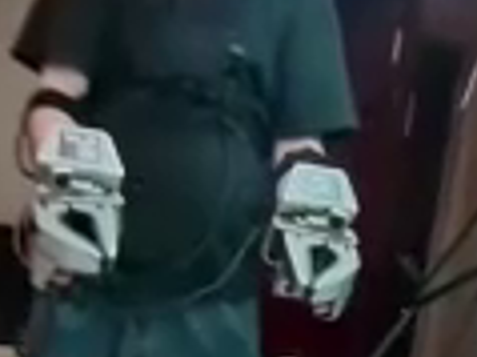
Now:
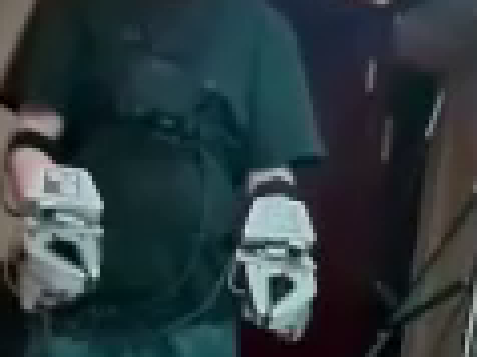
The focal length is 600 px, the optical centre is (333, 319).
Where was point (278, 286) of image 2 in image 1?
[320, 258]
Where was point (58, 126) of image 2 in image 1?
[80, 84]
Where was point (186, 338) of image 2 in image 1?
[198, 314]
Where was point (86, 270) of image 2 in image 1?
[100, 245]
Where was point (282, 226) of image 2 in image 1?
[323, 195]
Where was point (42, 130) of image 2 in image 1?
[63, 89]
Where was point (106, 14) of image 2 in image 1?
out of view
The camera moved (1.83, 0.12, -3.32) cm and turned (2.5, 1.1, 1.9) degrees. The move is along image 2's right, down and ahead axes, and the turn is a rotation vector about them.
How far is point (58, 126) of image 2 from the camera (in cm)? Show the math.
In image 1: (80, 84)
Lens distortion: too large to triangulate
Depth ≈ 85.5 cm
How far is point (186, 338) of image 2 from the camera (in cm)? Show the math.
In image 1: (198, 314)
Lens distortion: small
Without the rotation = (198, 314) rotated by (-2.5, -1.1, -1.9) degrees = (186, 345)
Parallax in y = 345 - 338 = 7 px, too small to triangulate
Depth ≈ 98.2 cm
